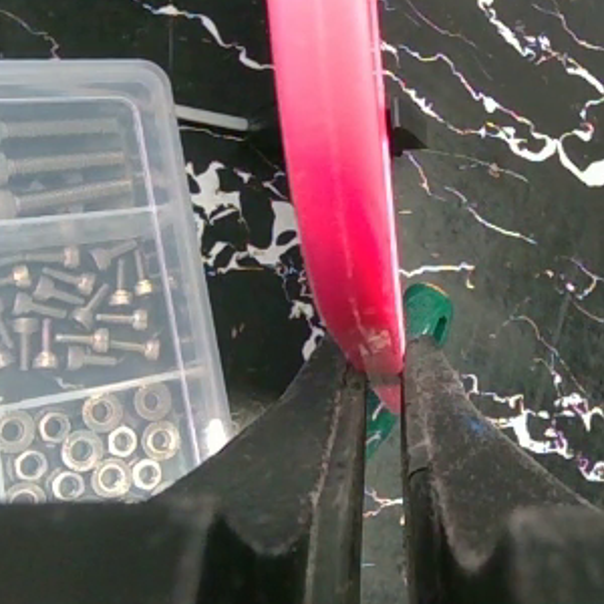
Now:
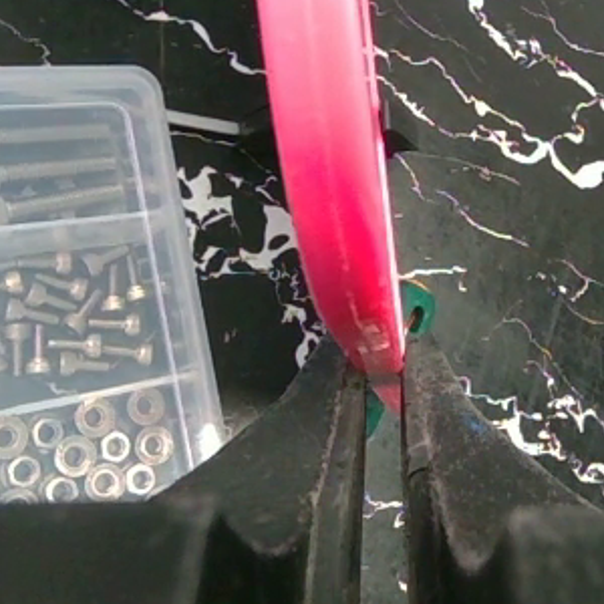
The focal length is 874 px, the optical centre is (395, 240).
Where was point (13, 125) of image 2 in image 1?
[21, 119]
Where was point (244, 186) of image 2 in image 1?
[252, 181]
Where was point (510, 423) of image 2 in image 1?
[517, 421]
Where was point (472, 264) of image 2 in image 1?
[479, 261]
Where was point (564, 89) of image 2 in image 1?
[573, 86]
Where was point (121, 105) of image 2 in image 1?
[130, 99]
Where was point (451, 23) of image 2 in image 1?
[461, 19]
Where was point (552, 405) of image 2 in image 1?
[559, 403]
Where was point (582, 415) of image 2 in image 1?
[589, 413]
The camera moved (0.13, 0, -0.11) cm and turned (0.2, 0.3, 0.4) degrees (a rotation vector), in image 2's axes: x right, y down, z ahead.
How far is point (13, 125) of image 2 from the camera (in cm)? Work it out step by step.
Same point in image 1: (21, 119)
Lens distortion: small
Without the rotation = (21, 119) rotated by (-0.2, -0.3, -0.4) degrees = (15, 124)
Parallax in x = 15 - 13 = 2 px, too small to triangulate
Depth by eye: about 25.7 cm
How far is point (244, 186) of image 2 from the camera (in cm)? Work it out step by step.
Same point in image 1: (252, 181)
Lens distortion: small
Without the rotation = (252, 181) rotated by (-0.2, -0.3, -0.4) degrees = (247, 185)
Parallax in x = 247 - 244 = 3 px, too small to triangulate
Depth by eye: about 33.9 cm
